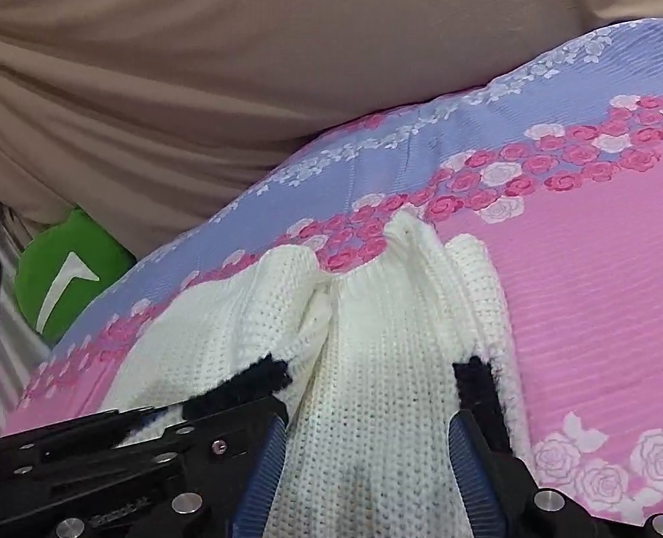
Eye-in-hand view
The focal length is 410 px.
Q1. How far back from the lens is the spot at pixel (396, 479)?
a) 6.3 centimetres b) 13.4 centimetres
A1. b) 13.4 centimetres

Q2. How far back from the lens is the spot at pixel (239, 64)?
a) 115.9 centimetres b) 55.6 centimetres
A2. b) 55.6 centimetres

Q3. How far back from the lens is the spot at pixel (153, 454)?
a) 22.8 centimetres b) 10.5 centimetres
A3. b) 10.5 centimetres

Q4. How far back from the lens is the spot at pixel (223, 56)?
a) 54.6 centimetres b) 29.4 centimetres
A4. a) 54.6 centimetres

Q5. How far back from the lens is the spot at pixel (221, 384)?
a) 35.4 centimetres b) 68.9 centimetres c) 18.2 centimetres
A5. c) 18.2 centimetres

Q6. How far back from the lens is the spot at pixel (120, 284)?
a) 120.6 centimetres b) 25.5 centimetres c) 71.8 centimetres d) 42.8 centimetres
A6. c) 71.8 centimetres

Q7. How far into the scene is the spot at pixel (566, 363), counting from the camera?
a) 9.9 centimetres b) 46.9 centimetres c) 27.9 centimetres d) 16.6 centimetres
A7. d) 16.6 centimetres

